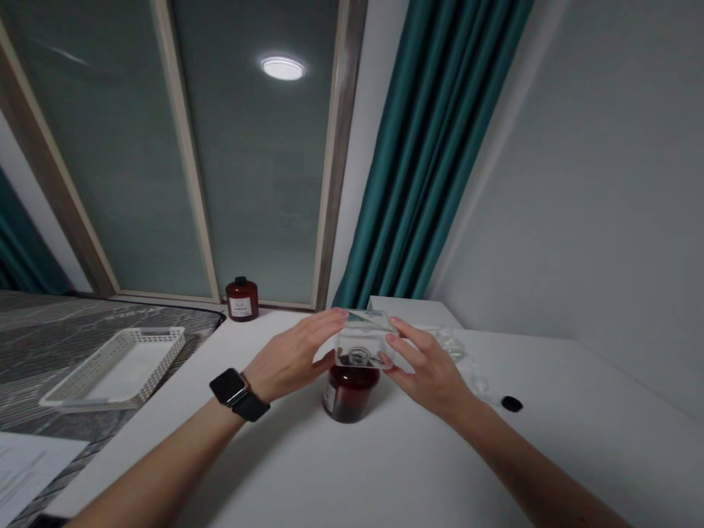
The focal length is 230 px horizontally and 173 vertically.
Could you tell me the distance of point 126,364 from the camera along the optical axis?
568 millimetres

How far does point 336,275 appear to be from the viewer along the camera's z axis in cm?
147.7

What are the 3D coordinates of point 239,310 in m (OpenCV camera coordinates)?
(-0.277, 0.153, 0.533)

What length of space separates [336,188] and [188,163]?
844 mm

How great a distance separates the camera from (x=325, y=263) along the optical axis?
1432 millimetres

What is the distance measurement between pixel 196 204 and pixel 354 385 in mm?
1578

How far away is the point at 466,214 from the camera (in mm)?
1255

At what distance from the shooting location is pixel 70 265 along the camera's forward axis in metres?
1.593

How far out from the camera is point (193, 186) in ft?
4.094

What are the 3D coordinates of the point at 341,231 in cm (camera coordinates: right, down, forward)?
(-6.8, -24.3, 131.9)

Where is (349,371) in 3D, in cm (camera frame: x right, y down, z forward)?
(-0.5, 19.8, 31.8)

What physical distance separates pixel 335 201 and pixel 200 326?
981 millimetres

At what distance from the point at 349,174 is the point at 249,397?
4.006 feet

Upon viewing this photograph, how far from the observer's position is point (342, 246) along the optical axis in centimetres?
136.4

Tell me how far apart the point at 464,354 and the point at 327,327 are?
0.440m

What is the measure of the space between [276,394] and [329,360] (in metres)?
0.078

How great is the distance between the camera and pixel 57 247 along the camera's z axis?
1.485m

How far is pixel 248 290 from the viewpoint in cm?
53.2
